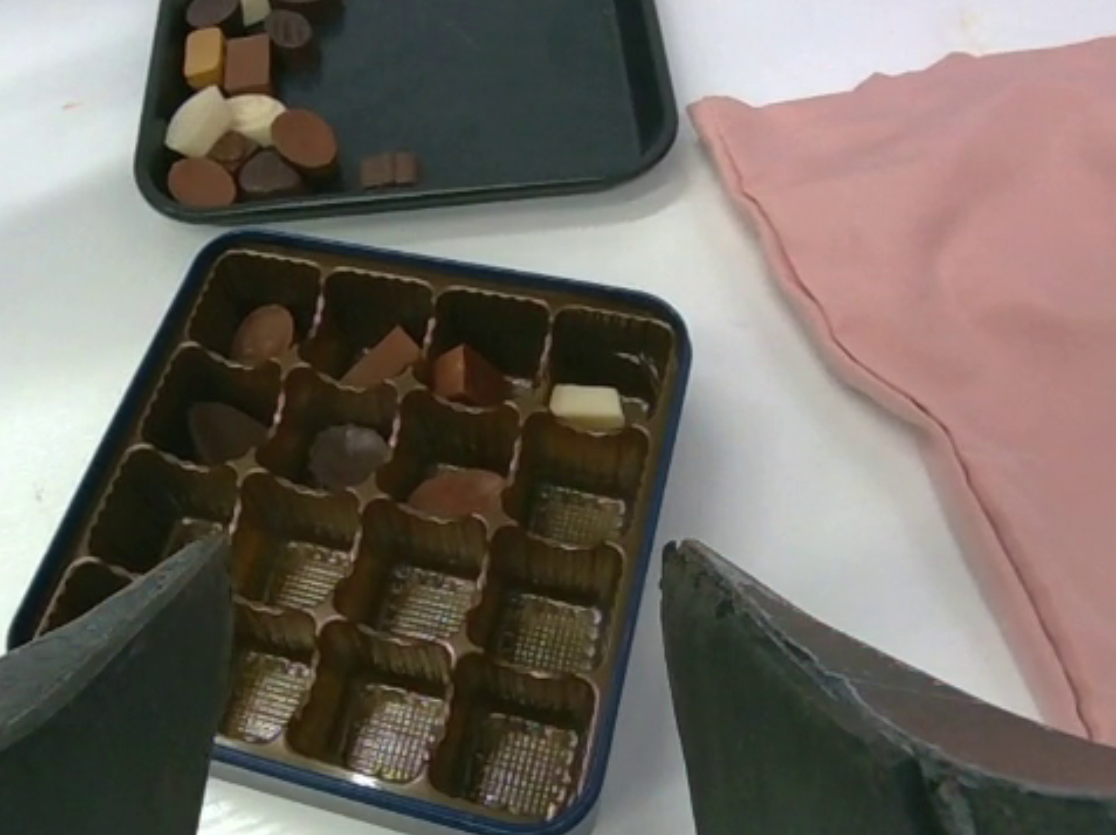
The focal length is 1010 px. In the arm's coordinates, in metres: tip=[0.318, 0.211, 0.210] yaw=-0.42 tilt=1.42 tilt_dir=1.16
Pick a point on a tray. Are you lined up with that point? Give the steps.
Tray: at (426, 604)
Spot straight below the gripper: (488, 811)
Gap right in the image ≈ -0.020 m
Gap up in the image ≈ 0.068 m
Image right, in the arm's axes = (cos(yaw), sin(yaw)) = (cos(-0.42), sin(-0.42)) = (0.913, -0.408)
Image up, in the arm's axes = (-sin(yaw), cos(yaw)) = (0.408, 0.913)
Move = gap right * image right + gap up * image up = -0.020 * (0.913, -0.408) + 0.068 * (0.408, 0.913) = (0.009, 0.070) m
Target = tip + move = (0.318, 0.211) + (0.009, 0.070) = (0.327, 0.281) m
Length of the move = sqrt(0.009^2 + 0.070^2) = 0.071 m
Lined up (within 0.02 m)? 0.071 >= 0.02, so no
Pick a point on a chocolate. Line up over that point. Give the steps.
Chocolate: at (345, 454)
Spot straight below the gripper: (488, 811)
Gap right in the image ≈ -0.049 m
Gap up in the image ≈ 0.120 m
Image right, in the arm's axes = (cos(yaw), sin(yaw)) = (cos(-0.42), sin(-0.42)) = (0.913, -0.408)
Image up, in the arm's axes = (-sin(yaw), cos(yaw)) = (0.408, 0.913)
Move = gap right * image right + gap up * image up = -0.049 * (0.913, -0.408) + 0.120 * (0.408, 0.913) = (0.004, 0.130) m
Target = tip + move = (0.318, 0.211) + (0.004, 0.130) = (0.322, 0.341) m
Length of the move = sqrt(0.004^2 + 0.130^2) = 0.130 m
Already lined up (within 0.02 m)? 0.130 >= 0.02, so no
